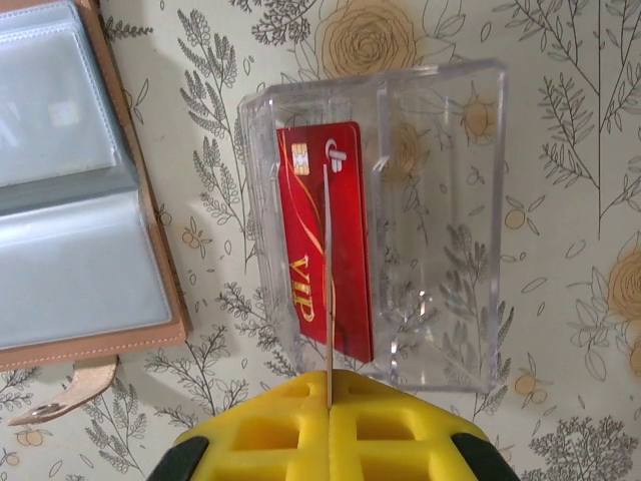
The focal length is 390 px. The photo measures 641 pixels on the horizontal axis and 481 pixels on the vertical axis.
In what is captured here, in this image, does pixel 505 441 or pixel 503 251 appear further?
pixel 505 441

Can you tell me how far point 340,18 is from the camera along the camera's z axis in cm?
15.4

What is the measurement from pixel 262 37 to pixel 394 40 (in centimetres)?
5.3

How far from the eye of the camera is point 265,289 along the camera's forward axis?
0.185 meters

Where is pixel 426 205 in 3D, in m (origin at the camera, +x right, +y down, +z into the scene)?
(0.046, -0.015, 0.175)

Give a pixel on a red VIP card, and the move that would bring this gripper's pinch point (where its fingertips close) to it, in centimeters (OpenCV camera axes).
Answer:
(349,251), offset (0.8, -3.2, 4.3)

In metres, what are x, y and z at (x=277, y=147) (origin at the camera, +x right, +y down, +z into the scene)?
(-0.018, -0.036, 0.152)

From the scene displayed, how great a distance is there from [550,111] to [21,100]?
0.706 ft

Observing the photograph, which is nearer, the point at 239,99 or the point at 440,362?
the point at 239,99

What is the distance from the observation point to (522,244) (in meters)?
0.180

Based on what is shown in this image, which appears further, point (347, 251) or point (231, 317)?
point (231, 317)

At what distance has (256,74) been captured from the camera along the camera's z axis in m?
0.160

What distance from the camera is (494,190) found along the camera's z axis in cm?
17.3

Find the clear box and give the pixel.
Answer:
(451, 230)

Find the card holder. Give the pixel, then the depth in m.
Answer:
[70, 200], 0.162 m

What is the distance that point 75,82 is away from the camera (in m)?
0.150

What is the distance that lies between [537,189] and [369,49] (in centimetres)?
9.6

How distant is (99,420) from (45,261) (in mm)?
94

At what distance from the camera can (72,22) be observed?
14.5 centimetres

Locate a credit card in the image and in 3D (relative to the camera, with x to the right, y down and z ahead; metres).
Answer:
(349, 271), at (0.009, 0.011, 0.139)

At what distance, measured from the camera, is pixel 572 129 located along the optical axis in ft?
0.546
